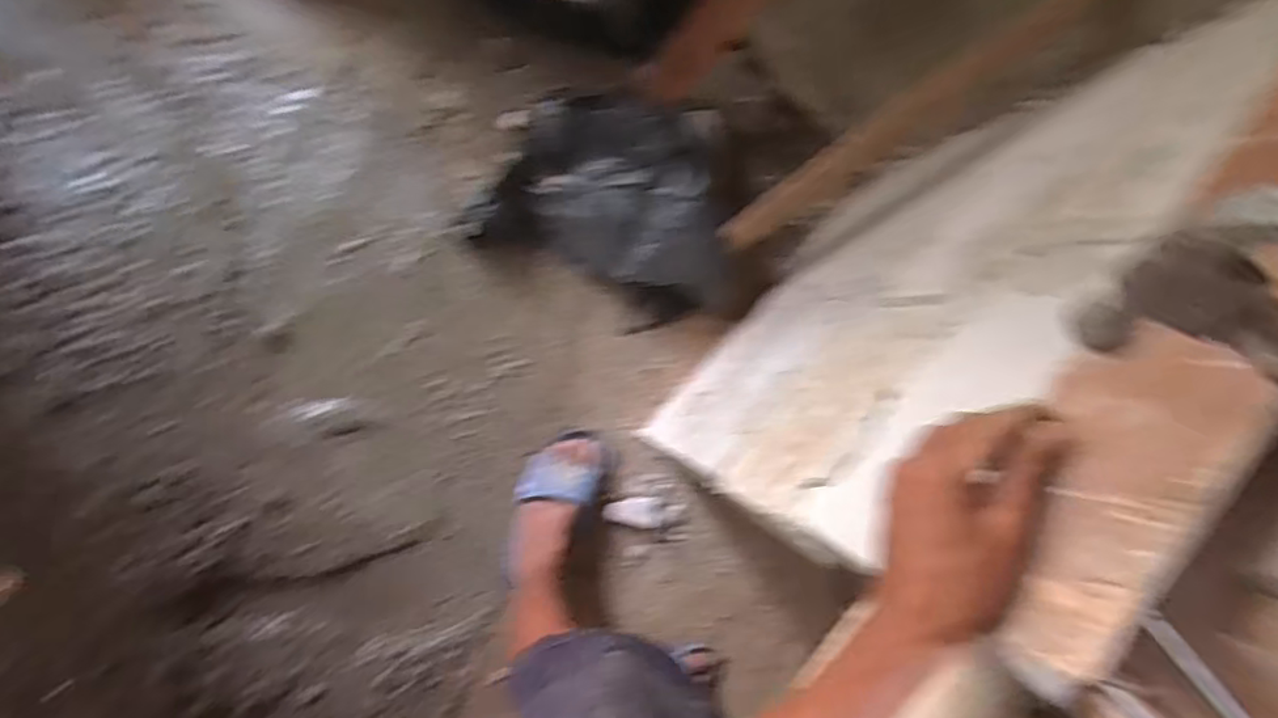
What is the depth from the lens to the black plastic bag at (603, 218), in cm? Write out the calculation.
Opposite edges: (457, 215), (732, 213)
Actual span parallel to the image plane: about 42.4 cm
Span in pixels = sqrt((732 - 457)^2 + (215 - 213)^2) = 275 px
Focal length: about 740 px
Depth = focal length * actual span / span in pixels = 740 * 42.4 / 275 = 114.1 cm
